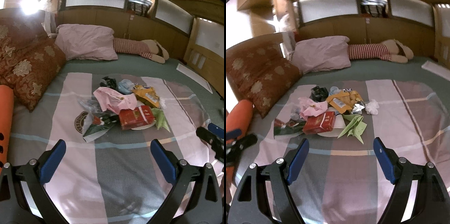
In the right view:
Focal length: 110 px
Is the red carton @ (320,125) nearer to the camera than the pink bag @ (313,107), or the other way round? red carton
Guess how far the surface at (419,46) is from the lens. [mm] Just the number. 889
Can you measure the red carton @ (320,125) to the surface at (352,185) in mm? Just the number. 169
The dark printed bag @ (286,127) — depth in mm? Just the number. 296
